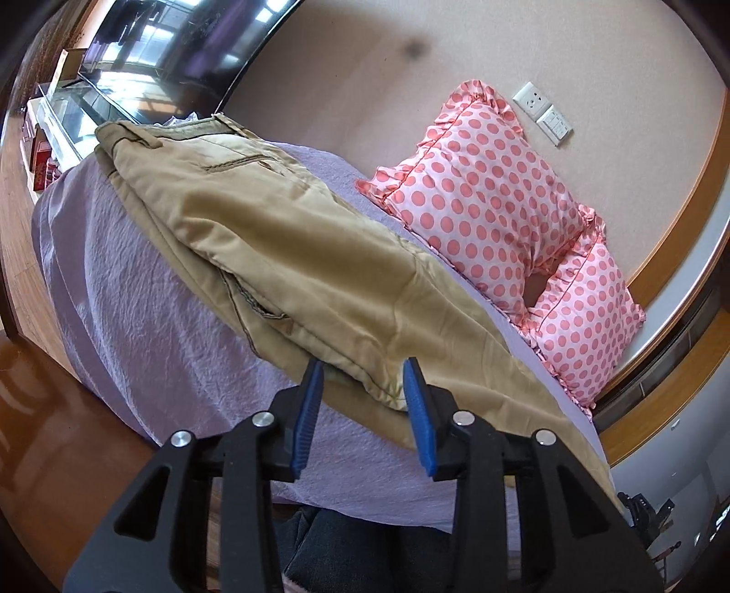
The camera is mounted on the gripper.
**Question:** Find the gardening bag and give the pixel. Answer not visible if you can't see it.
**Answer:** not visible

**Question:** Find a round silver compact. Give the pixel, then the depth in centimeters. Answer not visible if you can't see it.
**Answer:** not visible

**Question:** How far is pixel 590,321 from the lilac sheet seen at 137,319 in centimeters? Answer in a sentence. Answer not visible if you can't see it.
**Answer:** It comes to 83.9 cm.

